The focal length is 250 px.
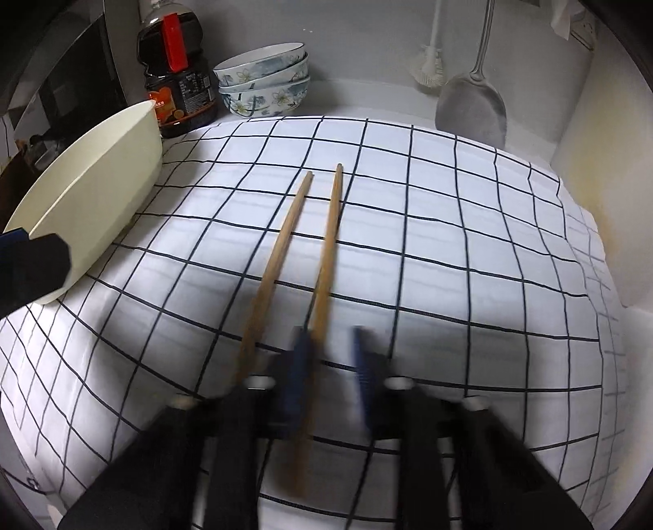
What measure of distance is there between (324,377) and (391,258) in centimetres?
8.4

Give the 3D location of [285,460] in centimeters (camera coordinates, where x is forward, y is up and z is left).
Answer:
(9.5, -8.6, 2.0)

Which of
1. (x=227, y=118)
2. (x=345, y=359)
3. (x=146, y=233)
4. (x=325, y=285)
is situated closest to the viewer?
(x=345, y=359)

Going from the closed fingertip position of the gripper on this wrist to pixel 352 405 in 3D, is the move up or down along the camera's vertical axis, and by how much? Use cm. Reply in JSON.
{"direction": "down", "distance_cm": 2.6}

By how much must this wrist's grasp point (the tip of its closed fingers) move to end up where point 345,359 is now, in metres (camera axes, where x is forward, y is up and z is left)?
(-0.006, -0.005, -0.007)

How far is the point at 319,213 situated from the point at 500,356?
0.510 feet

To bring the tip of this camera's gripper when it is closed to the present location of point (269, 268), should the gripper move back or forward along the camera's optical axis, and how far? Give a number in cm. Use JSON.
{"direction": "forward", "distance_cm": 2.3}

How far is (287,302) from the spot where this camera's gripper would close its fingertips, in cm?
3.5

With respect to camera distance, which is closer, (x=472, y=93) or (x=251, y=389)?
(x=251, y=389)

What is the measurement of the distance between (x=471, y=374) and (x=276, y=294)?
4.78 inches

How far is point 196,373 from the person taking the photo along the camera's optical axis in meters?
0.117

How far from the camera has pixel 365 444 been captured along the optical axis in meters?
0.100

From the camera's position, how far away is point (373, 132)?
216mm

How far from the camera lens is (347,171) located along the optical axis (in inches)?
8.09

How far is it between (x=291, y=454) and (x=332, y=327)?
7.0 cm

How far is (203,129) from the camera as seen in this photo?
0.248 meters

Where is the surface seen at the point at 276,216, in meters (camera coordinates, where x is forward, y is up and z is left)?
(0.177, 0.045, 0.038)

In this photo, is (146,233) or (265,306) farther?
(146,233)

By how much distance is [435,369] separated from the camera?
119 millimetres

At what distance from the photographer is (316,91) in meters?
0.294

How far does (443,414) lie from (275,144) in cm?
25.1

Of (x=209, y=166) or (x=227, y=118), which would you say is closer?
(x=209, y=166)

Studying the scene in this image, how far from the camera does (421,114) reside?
29.0cm

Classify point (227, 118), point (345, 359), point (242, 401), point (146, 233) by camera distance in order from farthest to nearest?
point (227, 118) > point (146, 233) > point (345, 359) > point (242, 401)

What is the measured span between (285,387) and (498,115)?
0.331 metres

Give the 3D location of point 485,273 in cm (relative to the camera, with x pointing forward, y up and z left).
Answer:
(14.9, 0.3, -10.8)

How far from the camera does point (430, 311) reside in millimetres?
137
